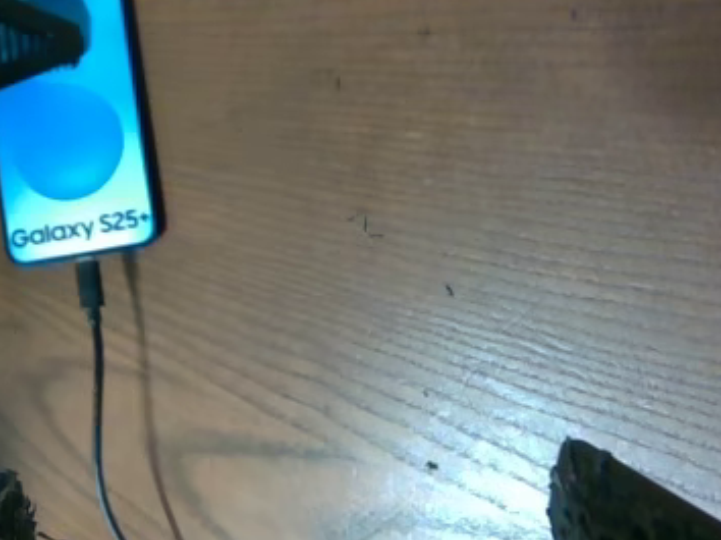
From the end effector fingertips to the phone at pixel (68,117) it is 26.7 centimetres.
